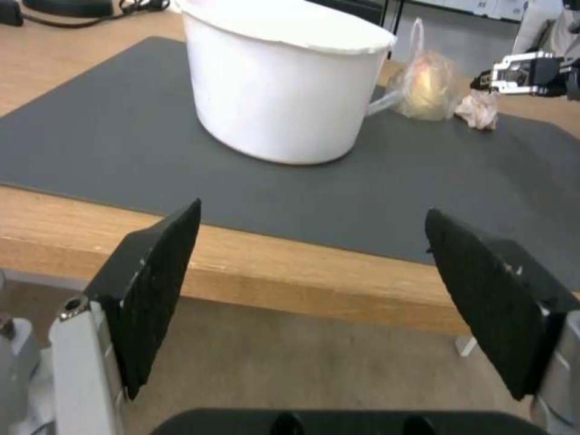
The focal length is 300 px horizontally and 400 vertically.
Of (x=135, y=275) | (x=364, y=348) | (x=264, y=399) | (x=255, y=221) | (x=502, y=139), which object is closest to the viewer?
(x=135, y=275)

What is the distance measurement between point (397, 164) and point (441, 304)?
0.16m

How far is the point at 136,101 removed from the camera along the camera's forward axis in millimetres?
336

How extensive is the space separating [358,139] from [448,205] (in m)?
0.12

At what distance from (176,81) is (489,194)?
40.2cm

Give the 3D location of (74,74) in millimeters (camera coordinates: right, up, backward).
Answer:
(-264, 136, -359)

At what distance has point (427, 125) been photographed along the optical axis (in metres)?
0.45

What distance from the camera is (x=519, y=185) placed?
35.8 cm

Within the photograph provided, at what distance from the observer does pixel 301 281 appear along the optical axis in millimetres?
202

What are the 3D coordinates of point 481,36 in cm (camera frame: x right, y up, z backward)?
(185.6, 132.7, -277.4)

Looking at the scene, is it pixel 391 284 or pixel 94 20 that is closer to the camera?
pixel 391 284

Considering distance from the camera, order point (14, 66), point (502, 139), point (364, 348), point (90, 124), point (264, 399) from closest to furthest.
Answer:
point (90, 124)
point (14, 66)
point (502, 139)
point (264, 399)
point (364, 348)

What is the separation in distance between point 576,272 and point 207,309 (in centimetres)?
105.0

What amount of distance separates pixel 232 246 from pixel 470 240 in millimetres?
152

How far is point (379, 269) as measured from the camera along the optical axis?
0.22 meters

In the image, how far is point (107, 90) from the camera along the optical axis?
34.2cm

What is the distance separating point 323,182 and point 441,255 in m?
0.18

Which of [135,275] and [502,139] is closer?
[135,275]

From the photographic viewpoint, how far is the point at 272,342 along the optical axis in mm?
1059

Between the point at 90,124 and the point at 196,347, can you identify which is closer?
the point at 90,124

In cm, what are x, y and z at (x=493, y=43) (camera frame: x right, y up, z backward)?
(198.7, 128.9, -279.5)

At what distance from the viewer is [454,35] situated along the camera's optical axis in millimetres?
2785

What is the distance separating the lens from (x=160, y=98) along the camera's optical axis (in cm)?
35.0
